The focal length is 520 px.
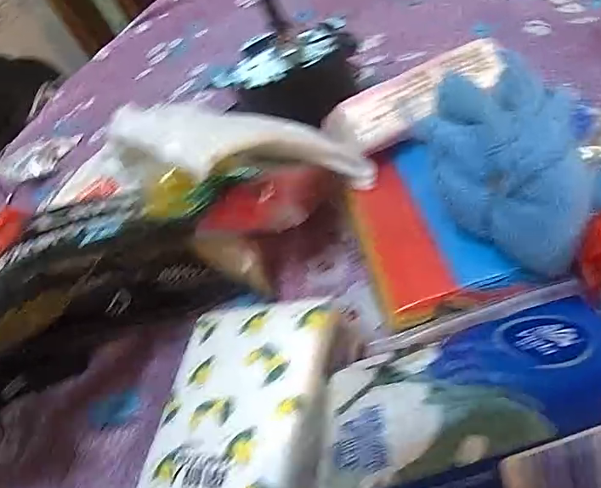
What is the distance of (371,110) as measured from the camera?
192 mm

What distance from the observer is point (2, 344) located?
5.80 inches

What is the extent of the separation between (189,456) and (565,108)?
142mm

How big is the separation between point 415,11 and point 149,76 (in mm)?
269

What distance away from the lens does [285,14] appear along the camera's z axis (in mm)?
463

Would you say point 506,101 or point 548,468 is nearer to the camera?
point 548,468

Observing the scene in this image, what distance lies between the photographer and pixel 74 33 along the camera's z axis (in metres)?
1.641

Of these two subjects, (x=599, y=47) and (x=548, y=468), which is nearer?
(x=548, y=468)

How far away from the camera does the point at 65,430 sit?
0.597 feet

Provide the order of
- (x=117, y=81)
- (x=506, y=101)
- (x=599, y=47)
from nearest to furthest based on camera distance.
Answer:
1. (x=506, y=101)
2. (x=599, y=47)
3. (x=117, y=81)

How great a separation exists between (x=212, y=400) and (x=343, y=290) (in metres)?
0.063

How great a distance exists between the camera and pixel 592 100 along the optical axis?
207 mm

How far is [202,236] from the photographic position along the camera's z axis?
17.4cm

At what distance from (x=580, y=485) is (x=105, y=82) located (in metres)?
0.604

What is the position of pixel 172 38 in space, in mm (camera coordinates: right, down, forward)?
(-149, -251, 578)

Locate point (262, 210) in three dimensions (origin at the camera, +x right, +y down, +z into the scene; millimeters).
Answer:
(-13, -11, 175)

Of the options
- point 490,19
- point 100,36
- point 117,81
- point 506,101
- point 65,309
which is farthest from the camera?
point 100,36

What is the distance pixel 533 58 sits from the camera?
0.249 metres

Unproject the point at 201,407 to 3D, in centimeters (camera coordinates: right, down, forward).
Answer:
(-2.7, 4.4, 13.6)

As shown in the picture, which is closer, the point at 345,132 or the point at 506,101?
the point at 506,101

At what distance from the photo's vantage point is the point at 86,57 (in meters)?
1.729

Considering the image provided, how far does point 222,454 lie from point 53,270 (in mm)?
81

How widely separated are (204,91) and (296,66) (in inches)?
7.18
